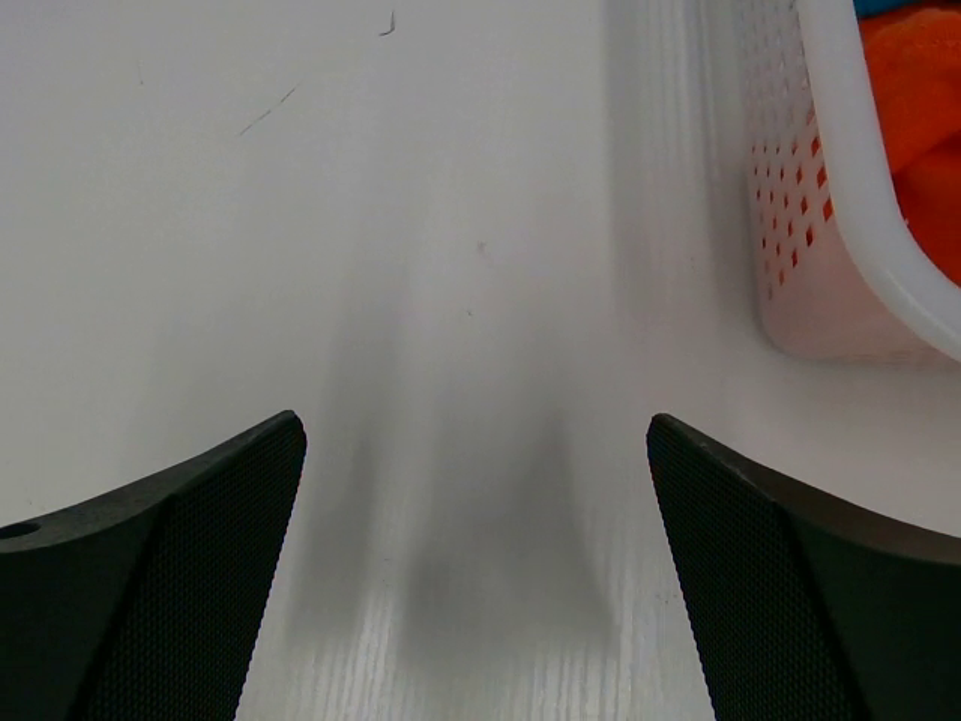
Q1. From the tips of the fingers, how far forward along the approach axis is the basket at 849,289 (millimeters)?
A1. About 30 mm.

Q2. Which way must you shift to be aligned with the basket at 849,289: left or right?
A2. Hmm, right.

